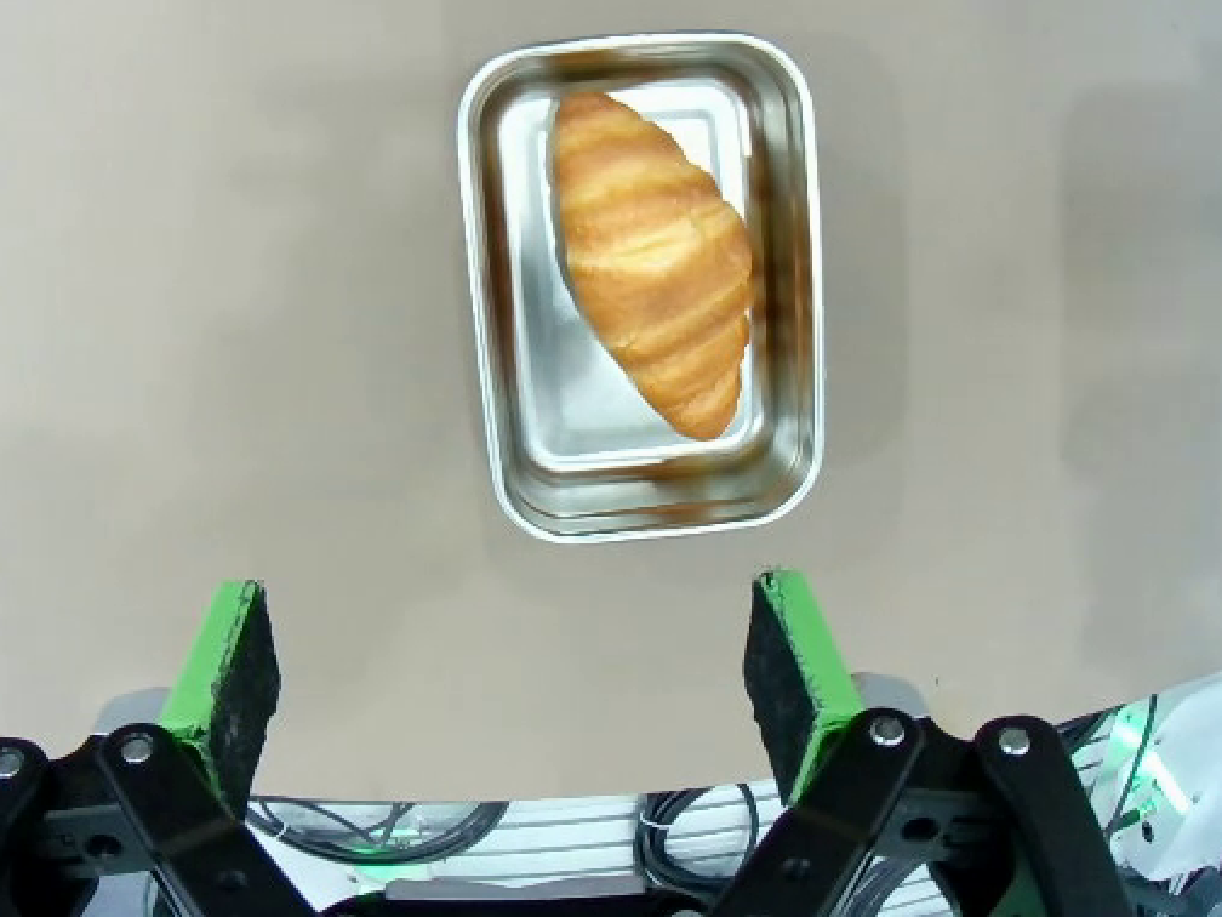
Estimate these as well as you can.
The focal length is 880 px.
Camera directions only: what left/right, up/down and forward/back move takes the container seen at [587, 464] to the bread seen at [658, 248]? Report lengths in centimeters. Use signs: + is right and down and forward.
(+1.7, -8.6, -7.1)
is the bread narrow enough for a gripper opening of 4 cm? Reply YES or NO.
NO
